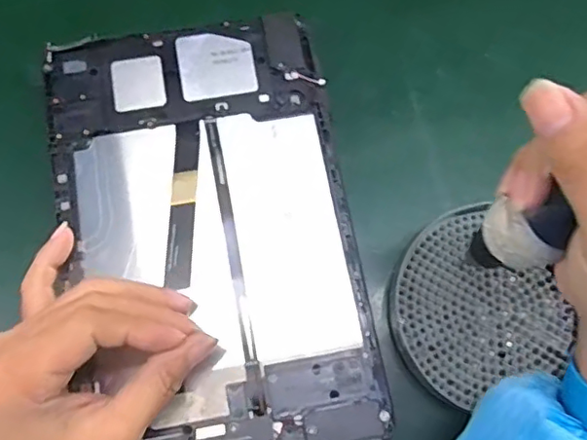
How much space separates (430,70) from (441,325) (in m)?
0.160

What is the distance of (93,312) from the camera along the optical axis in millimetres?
235

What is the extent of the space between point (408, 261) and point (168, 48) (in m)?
0.182

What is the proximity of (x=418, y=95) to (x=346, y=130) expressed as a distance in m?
0.052

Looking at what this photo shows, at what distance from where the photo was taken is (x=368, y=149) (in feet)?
1.143

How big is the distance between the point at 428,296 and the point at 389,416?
2.77 inches

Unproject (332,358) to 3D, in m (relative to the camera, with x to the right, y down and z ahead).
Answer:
(0.019, 0.069, 0.287)

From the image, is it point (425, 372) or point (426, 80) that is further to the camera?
point (426, 80)

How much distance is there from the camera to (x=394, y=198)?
33.6 cm

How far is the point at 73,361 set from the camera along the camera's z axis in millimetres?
227

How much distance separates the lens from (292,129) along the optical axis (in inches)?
12.75

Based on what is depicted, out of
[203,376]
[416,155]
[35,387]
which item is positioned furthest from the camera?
[416,155]

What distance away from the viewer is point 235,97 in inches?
12.88

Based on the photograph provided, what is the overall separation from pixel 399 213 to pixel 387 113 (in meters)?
0.066

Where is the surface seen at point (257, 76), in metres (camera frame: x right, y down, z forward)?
(-0.021, -0.082, 0.331)

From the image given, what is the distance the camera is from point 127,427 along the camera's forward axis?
24.2cm

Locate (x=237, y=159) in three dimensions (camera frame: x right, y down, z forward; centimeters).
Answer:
(-3.1, -3.4, 32.0)

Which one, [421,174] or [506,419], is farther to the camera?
[421,174]

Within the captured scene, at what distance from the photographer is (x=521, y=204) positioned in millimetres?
214

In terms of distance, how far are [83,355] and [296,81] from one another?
0.187 m

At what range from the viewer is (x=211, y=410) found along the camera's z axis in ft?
0.912

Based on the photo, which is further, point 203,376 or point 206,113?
point 206,113

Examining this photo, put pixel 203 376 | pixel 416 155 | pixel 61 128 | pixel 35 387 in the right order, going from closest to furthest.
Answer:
pixel 35 387
pixel 203 376
pixel 61 128
pixel 416 155
